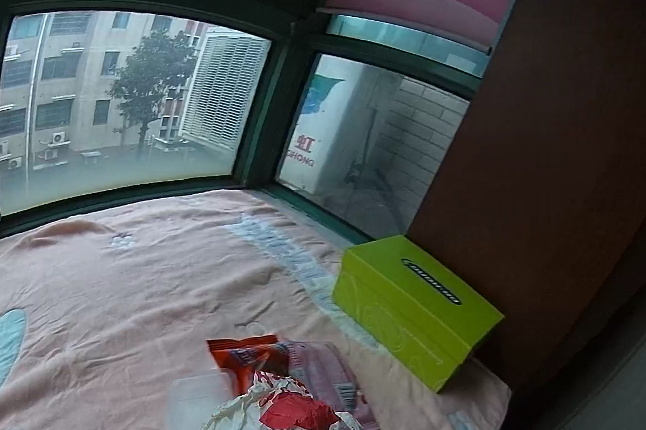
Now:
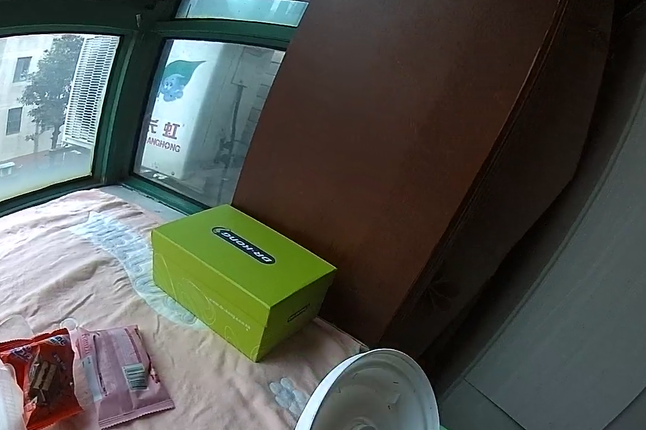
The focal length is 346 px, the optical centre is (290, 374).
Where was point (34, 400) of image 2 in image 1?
hidden
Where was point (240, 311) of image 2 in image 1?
[436, 345]
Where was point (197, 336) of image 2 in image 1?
[385, 361]
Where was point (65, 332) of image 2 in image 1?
[277, 339]
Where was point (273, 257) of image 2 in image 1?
[459, 298]
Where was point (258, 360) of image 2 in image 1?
[438, 392]
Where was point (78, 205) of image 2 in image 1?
[227, 204]
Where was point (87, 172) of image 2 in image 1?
[227, 172]
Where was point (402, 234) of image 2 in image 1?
[559, 294]
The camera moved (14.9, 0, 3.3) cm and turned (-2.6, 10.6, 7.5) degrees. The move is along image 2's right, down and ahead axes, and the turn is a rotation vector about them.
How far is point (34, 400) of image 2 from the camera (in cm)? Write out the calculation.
Same point in image 1: hidden, so can't triangulate
Estimated depth ≈ 23.8 cm
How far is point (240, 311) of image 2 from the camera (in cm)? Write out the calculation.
Same point in image 1: (436, 345)
Lens distortion: too large to triangulate
Estimated depth ≈ 37.3 cm
